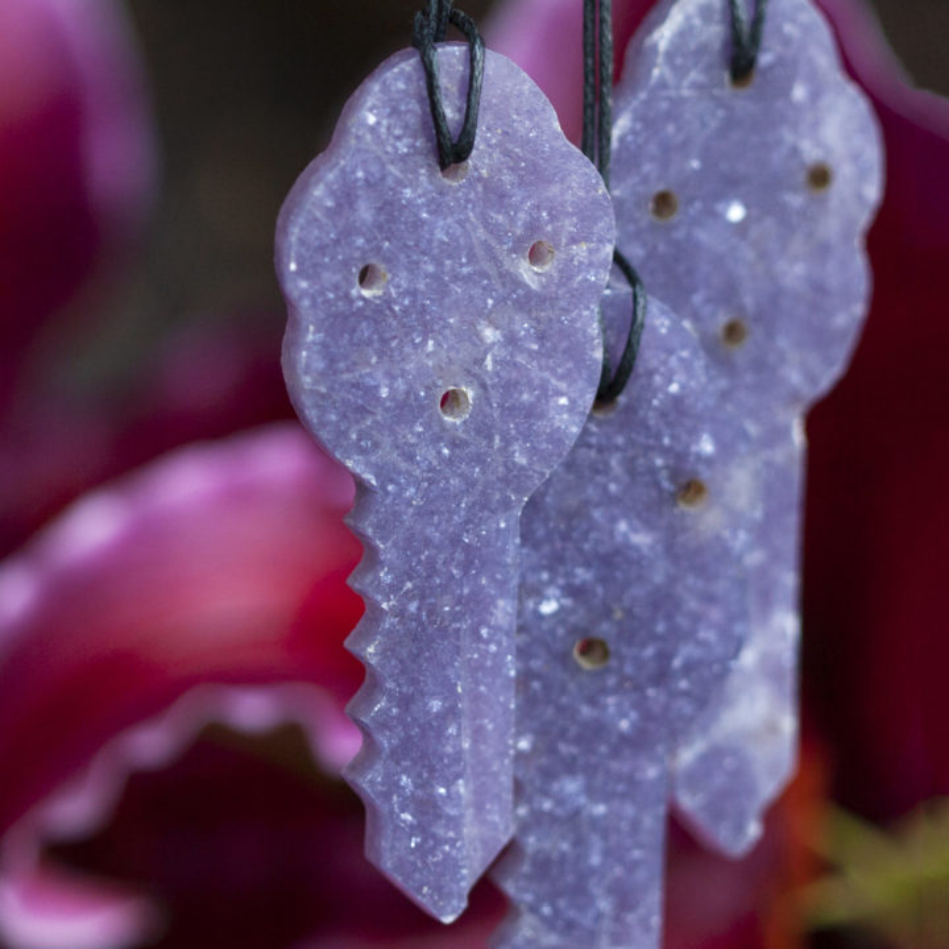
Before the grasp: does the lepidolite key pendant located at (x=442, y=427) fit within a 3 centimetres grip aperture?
Yes.
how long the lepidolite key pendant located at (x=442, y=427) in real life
Around 5.5 centimetres.
